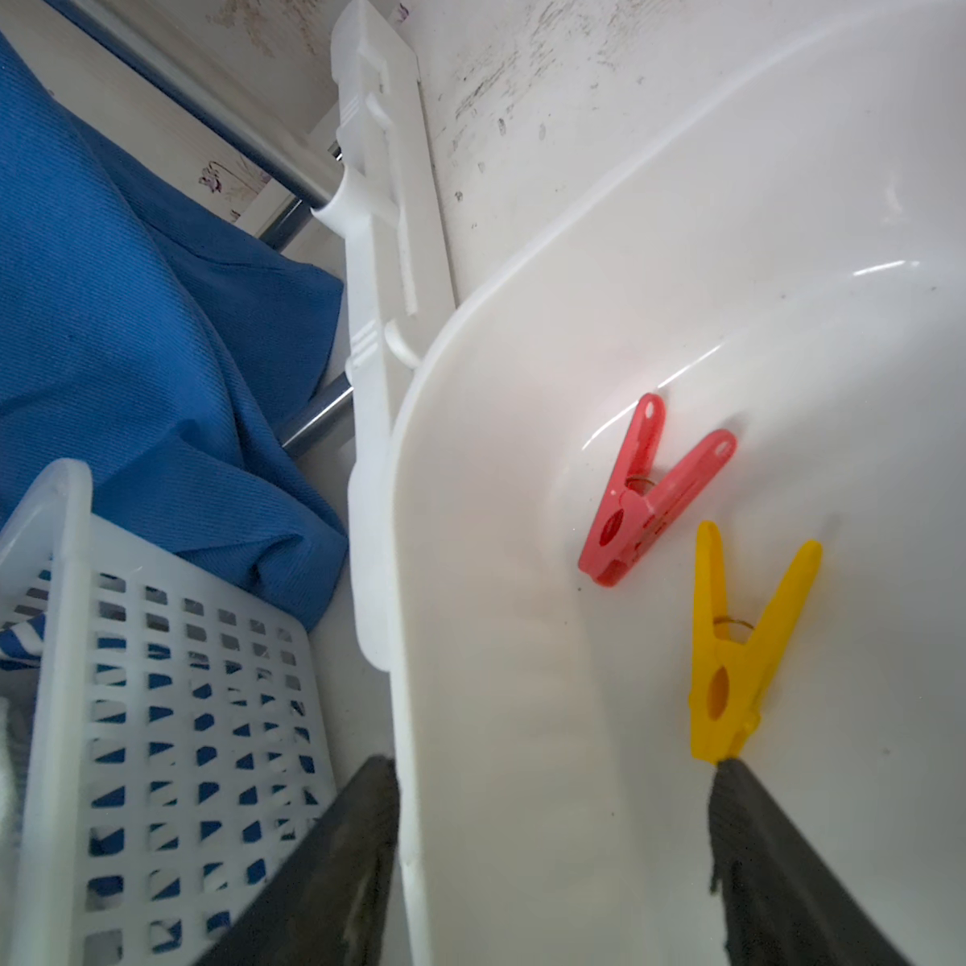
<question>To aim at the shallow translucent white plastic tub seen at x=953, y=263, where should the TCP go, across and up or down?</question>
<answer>9.9 centimeters to the right, 7.3 centimeters up</answer>
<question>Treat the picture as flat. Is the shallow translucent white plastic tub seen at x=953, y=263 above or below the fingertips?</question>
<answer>above</answer>
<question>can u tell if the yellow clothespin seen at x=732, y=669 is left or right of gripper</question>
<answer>right</answer>
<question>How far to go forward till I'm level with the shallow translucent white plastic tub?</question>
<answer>7.9 centimeters</answer>
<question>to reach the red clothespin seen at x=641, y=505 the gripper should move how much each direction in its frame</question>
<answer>2.6 centimeters to the right, 1.2 centimeters up, 7.5 centimeters forward</answer>
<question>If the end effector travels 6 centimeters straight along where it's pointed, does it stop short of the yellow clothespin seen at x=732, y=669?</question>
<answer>no</answer>
